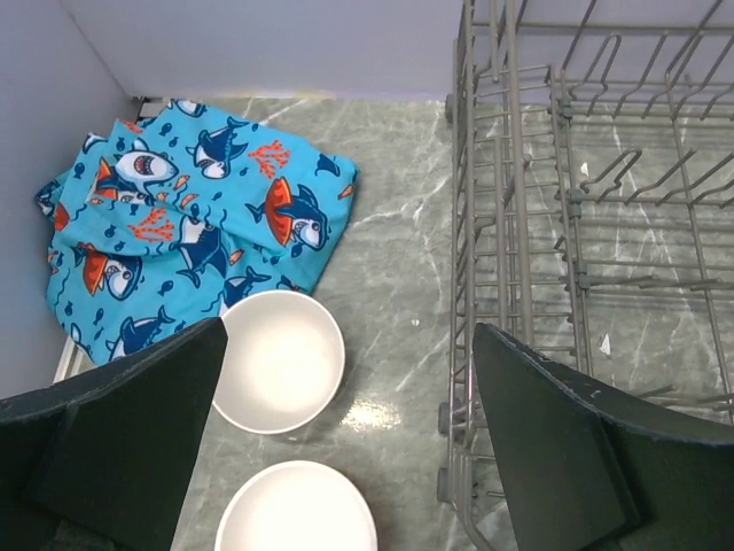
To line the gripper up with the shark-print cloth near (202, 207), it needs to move 15 centimetres to the left.
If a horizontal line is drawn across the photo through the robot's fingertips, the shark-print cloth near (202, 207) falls above it.
